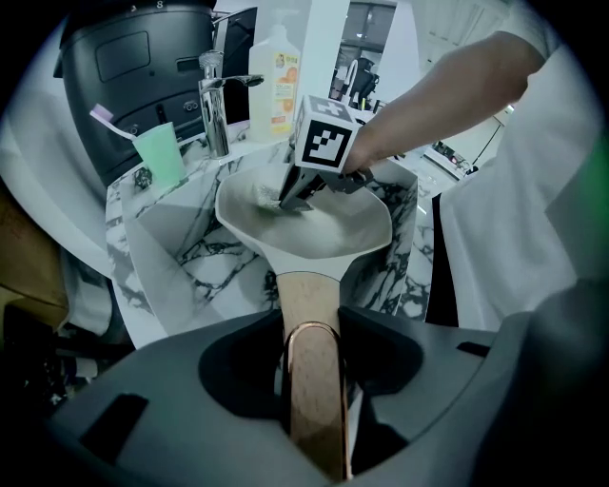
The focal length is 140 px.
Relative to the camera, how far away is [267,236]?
0.973ft

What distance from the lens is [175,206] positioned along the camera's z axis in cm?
19.9

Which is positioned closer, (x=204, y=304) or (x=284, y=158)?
(x=204, y=304)

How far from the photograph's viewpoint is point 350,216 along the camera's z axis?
329mm

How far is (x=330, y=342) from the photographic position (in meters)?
0.082

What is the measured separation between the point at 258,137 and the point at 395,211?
1.185 ft

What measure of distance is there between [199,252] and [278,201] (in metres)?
0.201

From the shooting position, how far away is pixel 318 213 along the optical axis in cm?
35.9

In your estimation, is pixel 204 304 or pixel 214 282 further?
pixel 214 282

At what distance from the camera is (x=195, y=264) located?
0.822 ft

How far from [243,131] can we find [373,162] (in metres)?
0.316

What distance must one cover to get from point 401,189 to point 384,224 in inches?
4.85

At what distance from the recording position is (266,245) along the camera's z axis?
0.140 meters

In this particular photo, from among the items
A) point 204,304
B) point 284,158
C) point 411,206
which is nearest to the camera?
point 411,206

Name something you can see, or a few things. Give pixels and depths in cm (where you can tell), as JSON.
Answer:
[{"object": "green cup", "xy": [157, 153]}, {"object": "chrome tap", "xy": [214, 104]}, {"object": "pale cream pan", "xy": [324, 224], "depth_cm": 34.0}, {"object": "greenish mesh scrubber", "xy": [268, 195]}, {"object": "detergent bottle", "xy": [277, 68]}]

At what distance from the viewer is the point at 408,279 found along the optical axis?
0.344 ft

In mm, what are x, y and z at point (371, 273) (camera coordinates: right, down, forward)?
(100, 50, 203)

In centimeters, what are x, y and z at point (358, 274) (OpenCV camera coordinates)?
(10.1, 6.4, 26.1)
